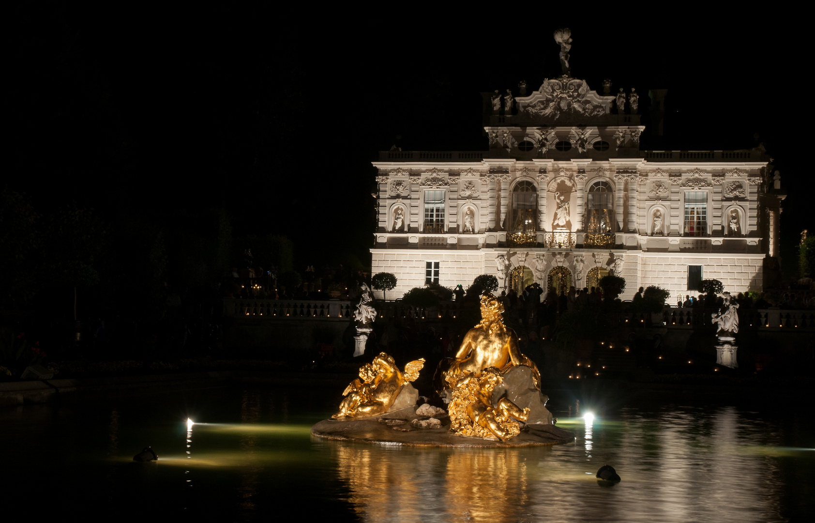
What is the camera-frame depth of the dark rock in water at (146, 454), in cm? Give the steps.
Opposite edges: (132, 458), (156, 454)
Actual size across the line of sight ≈ 28.8 cm
Apparent size = √((156 - 132)² + (458 - 454)²) = 24 px
Focal length ≈ 960 px
Distance from the camera = focal length × actual size / apparent size = 960 × 28.8 / 24 = 1152.0 cm
